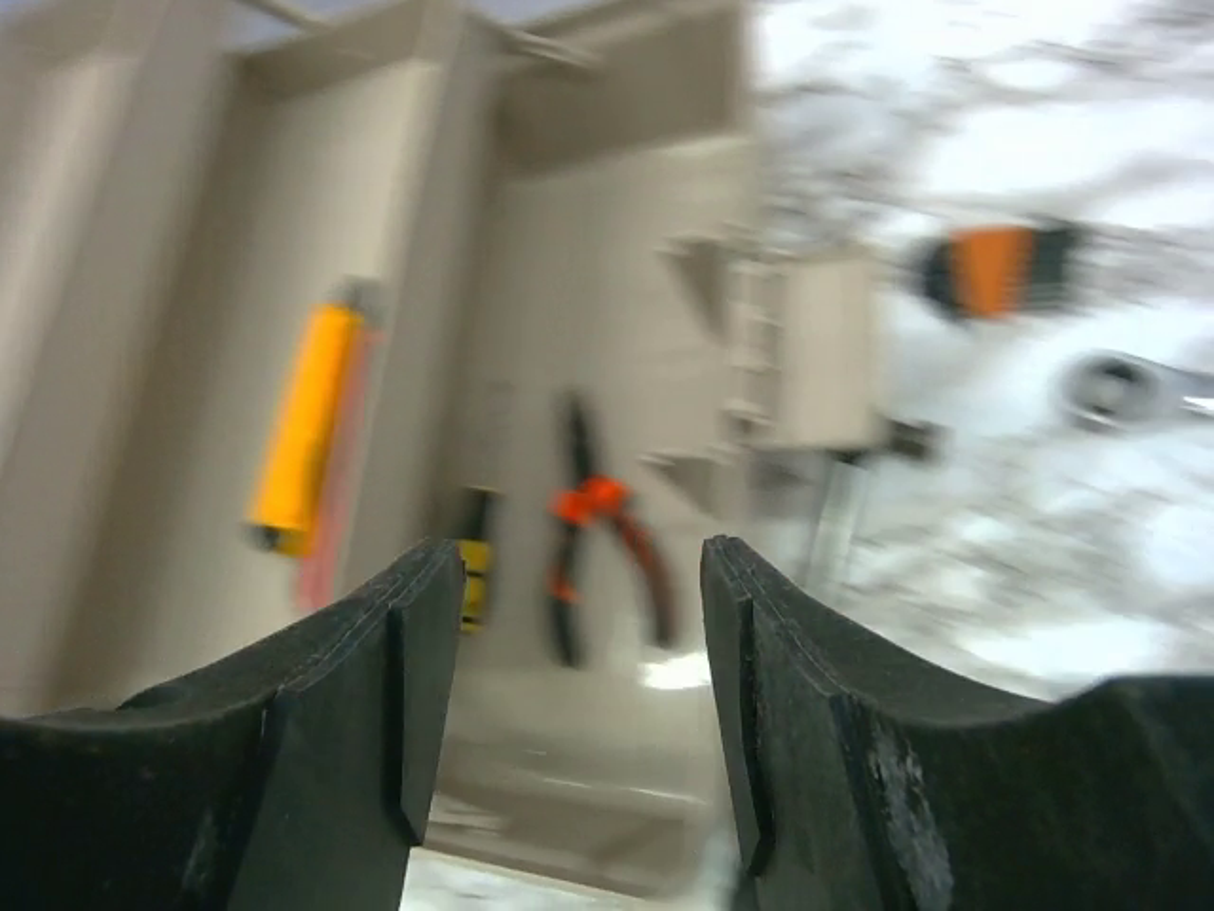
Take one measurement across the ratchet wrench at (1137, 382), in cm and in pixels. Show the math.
Physical span ≈ 3.2 cm
Opposite edges: (1137, 357), (1137, 427)
Apparent span = 427 − 357 = 70 px
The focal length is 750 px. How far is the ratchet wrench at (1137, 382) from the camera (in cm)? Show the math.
Depth = focal length × physical span ÷ apparent span = 750 × 3.2 ÷ 70 = 34.3 cm
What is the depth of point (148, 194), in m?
0.345
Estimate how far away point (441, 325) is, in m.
0.352
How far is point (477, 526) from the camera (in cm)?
43.9
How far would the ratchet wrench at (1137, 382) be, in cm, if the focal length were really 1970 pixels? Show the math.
Depth = focal length × physical span ÷ apparent span = 1970 × 3.2 ÷ 70 = 90.1 cm
